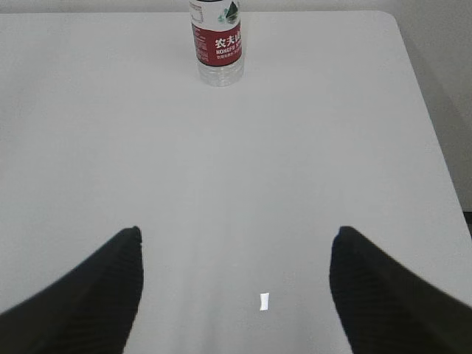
Estimate how far from the lens the bottle at column 215, row 18 is. (in meters) Answer in JSON.
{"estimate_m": 0.424}
Say whether the small white scrap at column 264, row 296 is less than 0.28 m from the pincer tips. Answer in JSON.
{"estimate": true}
Horizontal and vertical move so the jaws point at the bottle at column 215, row 18, in meters? Answer in JSON. Use signs: + is right and up.
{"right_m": -0.015, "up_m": 0.052}
